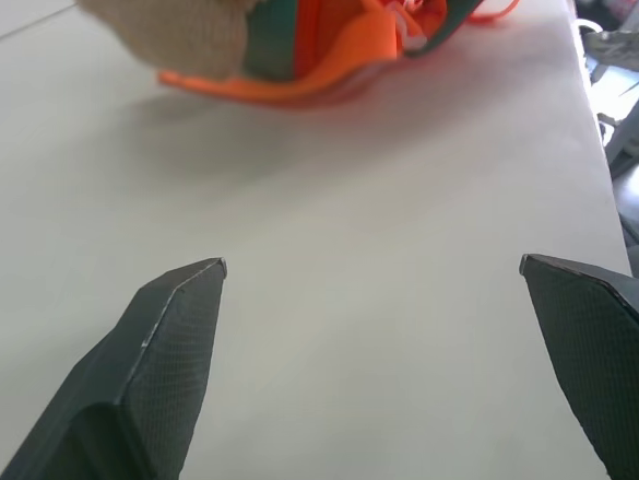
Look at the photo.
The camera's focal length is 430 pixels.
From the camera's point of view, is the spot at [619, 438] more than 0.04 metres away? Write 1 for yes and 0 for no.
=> 1
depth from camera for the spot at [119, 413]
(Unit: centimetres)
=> About 5.7 centimetres
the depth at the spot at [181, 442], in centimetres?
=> About 7.2 centimetres
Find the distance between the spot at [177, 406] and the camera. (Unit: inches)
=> About 2.8 inches
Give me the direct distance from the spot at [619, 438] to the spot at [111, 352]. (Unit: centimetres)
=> About 8.0 centimetres
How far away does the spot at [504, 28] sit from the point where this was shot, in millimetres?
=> About 361 millimetres
